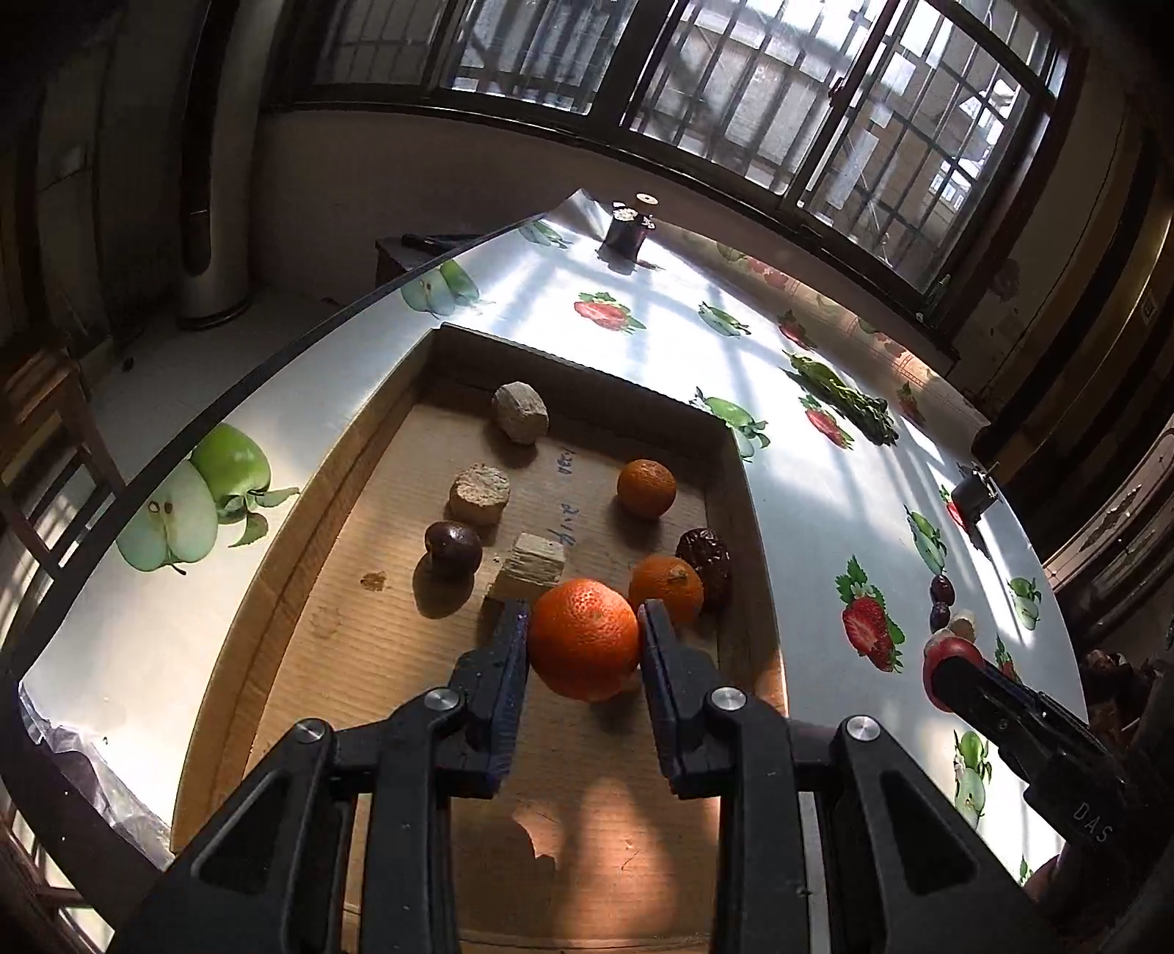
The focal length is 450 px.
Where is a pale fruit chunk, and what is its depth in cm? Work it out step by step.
Location: (478, 494)
Edge pixels: (452, 486), (508, 501)
Size in the image = sqrt((508 - 452)^2 + (501 - 486)^2) = 58 px
Actual size ≈ 2.7 cm
Depth = focal length * actual size / size in the image = 450 * 2.7 / 58 = 20.9 cm
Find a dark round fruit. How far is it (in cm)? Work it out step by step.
Location: (454, 544)
Edge pixels: (447, 520), (461, 576)
Size in the image = sqrt((461 - 447)^2 + (576 - 520)^2) = 58 px
Actual size ≈ 2.4 cm
Depth = focal length * actual size / size in the image = 450 * 2.4 / 58 = 18.6 cm
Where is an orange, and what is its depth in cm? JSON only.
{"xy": [585, 634], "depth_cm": 10.5}
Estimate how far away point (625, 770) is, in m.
0.16
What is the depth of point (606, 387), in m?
0.28
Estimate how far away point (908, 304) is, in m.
1.12
